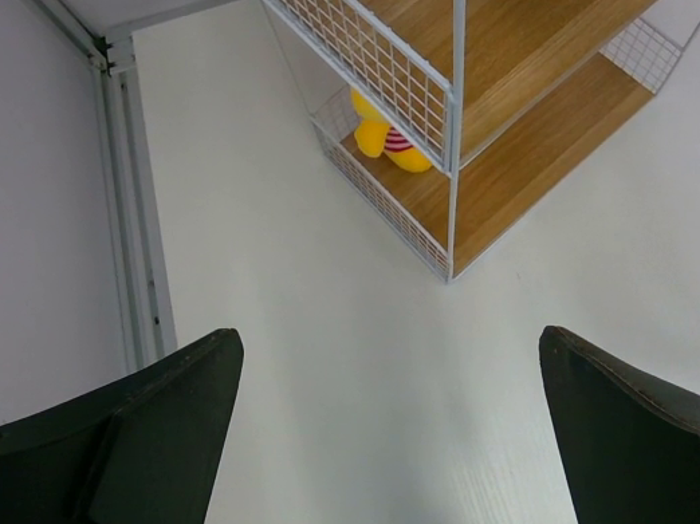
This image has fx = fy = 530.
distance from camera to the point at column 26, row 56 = 22.5 inches
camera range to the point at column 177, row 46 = 25.8 inches
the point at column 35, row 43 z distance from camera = 23.5 inches
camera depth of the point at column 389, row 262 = 20.9 inches
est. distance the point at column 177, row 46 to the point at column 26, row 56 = 6.3 inches
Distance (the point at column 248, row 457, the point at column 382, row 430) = 5.1 inches
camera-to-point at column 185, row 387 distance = 4.5 inches
